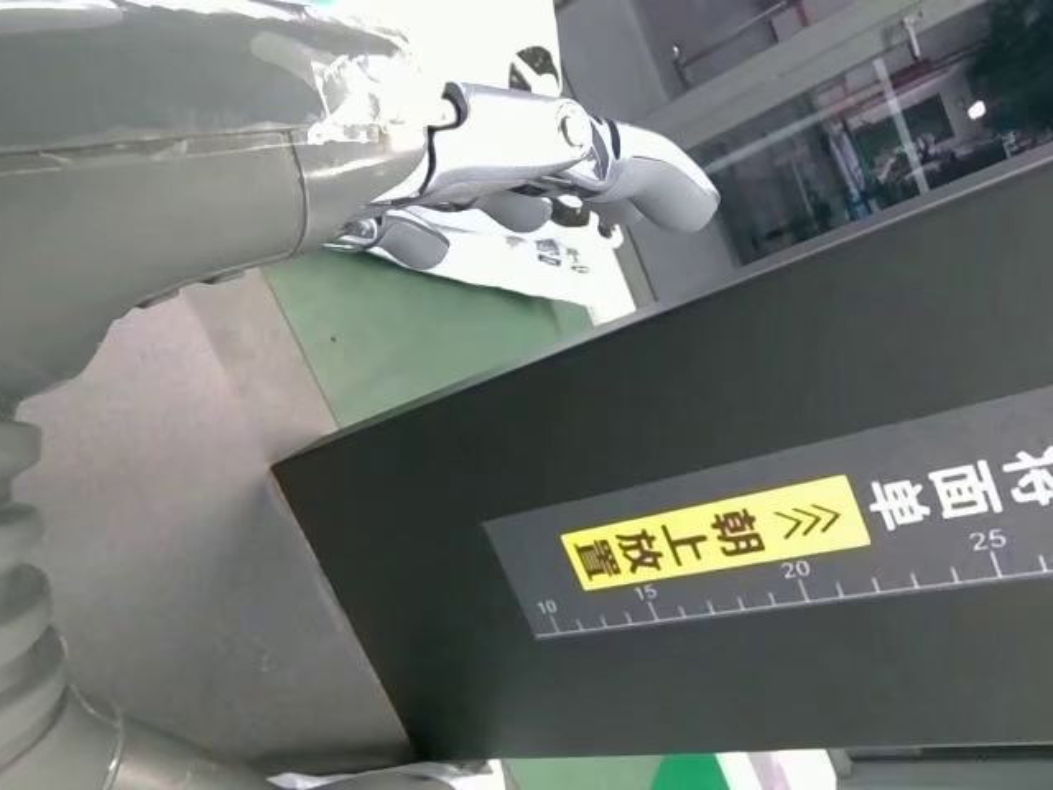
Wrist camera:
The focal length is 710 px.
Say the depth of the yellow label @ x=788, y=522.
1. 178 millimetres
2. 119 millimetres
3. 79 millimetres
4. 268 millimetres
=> 1
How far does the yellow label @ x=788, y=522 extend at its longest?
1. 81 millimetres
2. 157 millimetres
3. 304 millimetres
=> 1
